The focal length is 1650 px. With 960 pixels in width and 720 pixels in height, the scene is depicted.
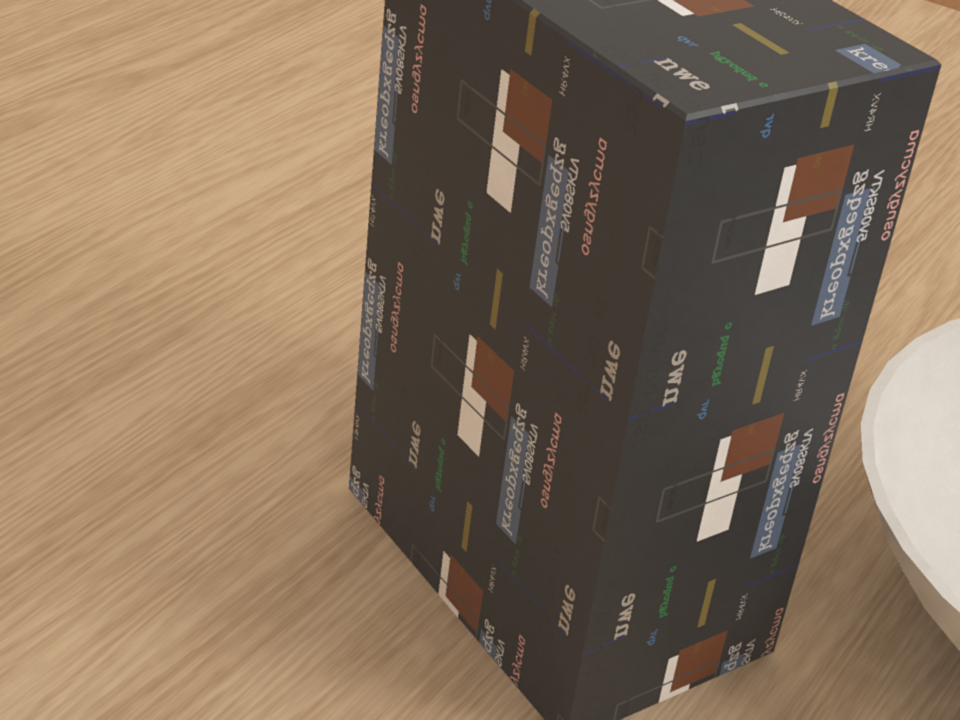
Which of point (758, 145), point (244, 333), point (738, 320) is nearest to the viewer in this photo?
point (758, 145)

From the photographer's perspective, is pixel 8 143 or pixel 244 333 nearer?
pixel 244 333

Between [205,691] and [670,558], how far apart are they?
0.108 m

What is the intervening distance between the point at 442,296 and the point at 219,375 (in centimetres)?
12.3

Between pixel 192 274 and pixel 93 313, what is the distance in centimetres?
3.6

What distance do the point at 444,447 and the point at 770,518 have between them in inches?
2.96

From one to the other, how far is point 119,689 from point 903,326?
0.279 meters

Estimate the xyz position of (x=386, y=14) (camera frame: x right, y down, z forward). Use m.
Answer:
(-0.020, -0.074, 0.353)

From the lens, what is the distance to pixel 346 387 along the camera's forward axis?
0.467 metres

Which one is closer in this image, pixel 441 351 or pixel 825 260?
pixel 825 260

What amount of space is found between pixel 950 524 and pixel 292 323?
0.642ft

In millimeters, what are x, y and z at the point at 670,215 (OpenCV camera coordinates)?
(33, -25, 288)

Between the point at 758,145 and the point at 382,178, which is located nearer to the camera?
the point at 758,145

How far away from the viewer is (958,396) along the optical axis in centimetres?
43.9

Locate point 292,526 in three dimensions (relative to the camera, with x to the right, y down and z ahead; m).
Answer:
(-0.047, 0.042, 0.416)

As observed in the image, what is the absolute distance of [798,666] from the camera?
39.4cm

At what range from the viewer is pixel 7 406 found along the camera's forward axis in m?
0.444

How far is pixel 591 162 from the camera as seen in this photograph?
0.994 feet

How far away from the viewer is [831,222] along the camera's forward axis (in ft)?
1.035

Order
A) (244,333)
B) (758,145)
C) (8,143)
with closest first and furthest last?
(758,145)
(244,333)
(8,143)

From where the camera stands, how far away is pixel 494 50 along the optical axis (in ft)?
1.053

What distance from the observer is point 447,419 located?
37.4 cm

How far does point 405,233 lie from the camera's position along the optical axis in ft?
1.212
